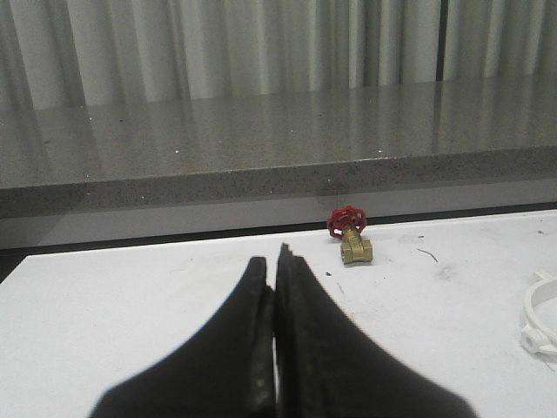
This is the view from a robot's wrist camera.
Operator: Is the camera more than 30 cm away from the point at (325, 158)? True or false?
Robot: True
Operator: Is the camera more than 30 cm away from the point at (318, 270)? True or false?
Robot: True
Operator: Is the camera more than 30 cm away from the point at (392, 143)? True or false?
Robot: True
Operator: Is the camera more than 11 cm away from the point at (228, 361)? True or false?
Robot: False
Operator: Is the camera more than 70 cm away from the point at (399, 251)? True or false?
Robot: False
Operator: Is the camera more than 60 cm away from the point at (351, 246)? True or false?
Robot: False
